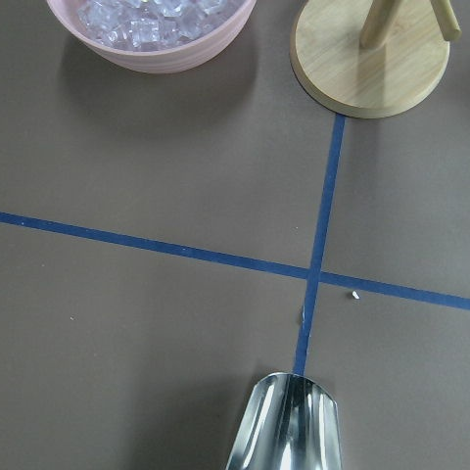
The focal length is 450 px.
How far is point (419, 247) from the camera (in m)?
0.410
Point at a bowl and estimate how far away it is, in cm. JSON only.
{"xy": [182, 58], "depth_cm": 38.3}
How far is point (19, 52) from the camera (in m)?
0.484
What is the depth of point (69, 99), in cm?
46.9
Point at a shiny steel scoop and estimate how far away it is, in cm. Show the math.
Pixel: (288, 426)
Opposite edges: (242, 421), (337, 421)
Apparent size = 337 - 242 = 95 px
True size: about 8.1 cm
Depth = focal length * true size / apparent size = 450 * 8.1 / 95 = 38.4 cm
